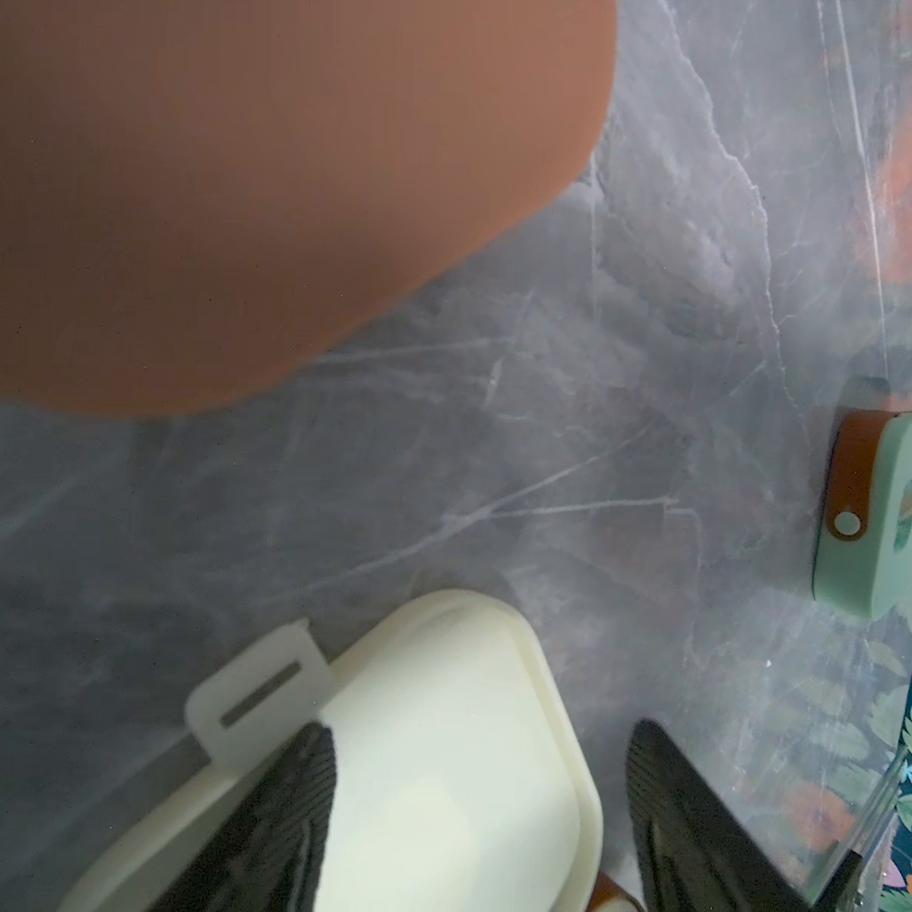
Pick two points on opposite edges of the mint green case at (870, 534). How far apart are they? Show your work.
Real span: about 10.2 cm
Edge pixels: (855, 615), (893, 416)
Apparent span = sqrt((893 - 855)^2 + (615 - 416)^2) = 203 px
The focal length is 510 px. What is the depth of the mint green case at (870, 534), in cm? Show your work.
Distance from the camera = focal length * real span / apparent span = 510 * 10.2 / 203 = 25.6 cm
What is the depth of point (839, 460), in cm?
27.3
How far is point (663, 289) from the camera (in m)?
0.150
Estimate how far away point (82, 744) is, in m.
0.075
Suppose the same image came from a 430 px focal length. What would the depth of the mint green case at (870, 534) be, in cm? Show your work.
Distance from the camera = focal length * real span / apparent span = 430 * 10.2 / 203 = 21.6 cm
